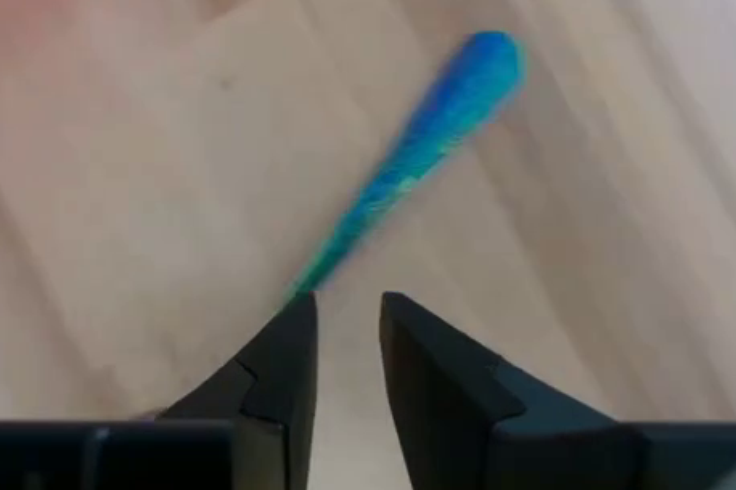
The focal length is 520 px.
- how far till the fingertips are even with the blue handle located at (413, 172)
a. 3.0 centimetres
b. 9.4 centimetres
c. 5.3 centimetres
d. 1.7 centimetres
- a. 3.0 centimetres
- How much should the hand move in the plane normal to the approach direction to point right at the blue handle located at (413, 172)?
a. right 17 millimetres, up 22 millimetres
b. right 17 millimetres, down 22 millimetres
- a. right 17 millimetres, up 22 millimetres
